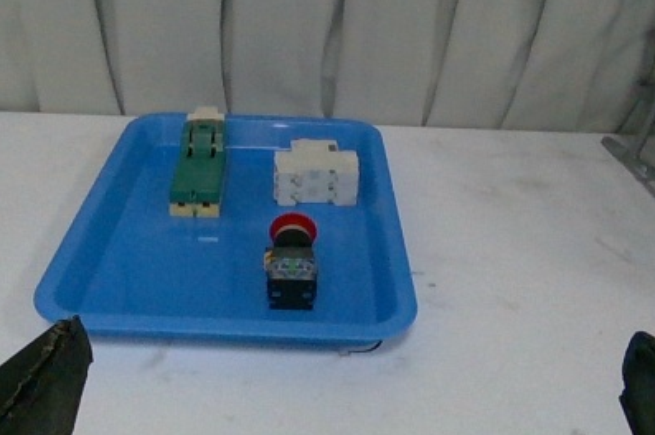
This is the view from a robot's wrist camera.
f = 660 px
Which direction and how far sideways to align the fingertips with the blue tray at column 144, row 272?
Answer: About 0.121 metres to the left, I think.
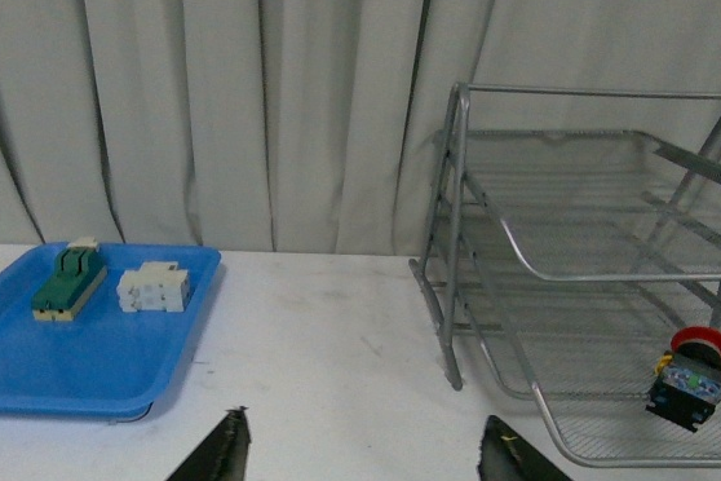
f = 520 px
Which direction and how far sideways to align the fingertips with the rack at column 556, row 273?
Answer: About 0.175 metres to the right, I think.
